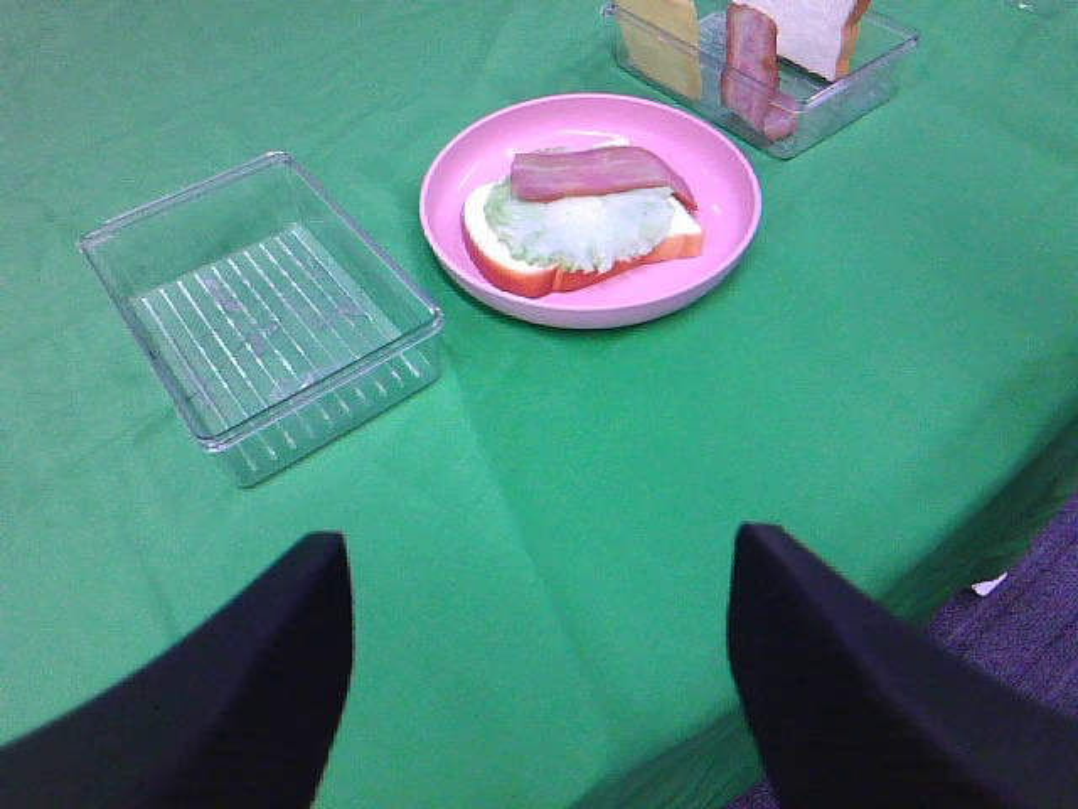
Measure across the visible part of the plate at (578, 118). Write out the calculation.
True size ~ 20.8 cm
Opposite edges: (420, 210), (760, 210)
Size in the image = 760 - 420 = 340 px
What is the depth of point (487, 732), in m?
0.341
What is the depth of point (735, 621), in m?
0.117
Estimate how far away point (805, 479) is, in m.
0.413
